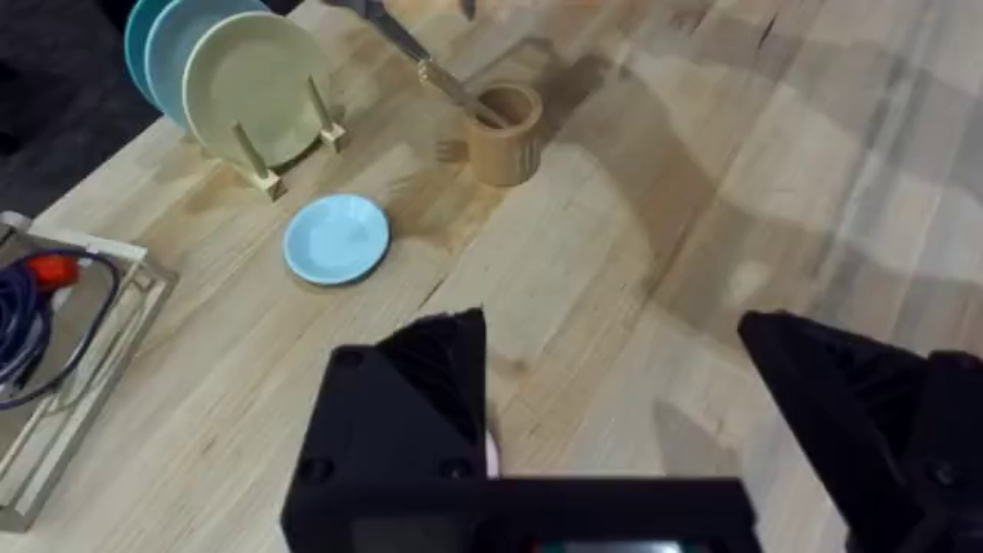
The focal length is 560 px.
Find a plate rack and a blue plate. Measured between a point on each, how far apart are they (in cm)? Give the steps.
Plate rack: at (269, 183), depth: about 44.2 cm
Blue plate: at (337, 240), depth: about 42.9 cm
Gap in the image plane: about 7.3 cm
Depth gap = 44.2 - 42.9 = 1.3 cm
Total distance = sqrt(gap in the image plane^2 + depth gap^2) = sqrt(7.3^2 + 1.3^2) = 7.4 cm
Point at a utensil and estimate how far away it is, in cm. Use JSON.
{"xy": [446, 85], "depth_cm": 40.5}
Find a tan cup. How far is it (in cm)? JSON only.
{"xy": [504, 131], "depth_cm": 41.2}
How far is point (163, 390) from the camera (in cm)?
38.0
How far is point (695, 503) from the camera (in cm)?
10.3
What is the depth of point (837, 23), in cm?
53.0
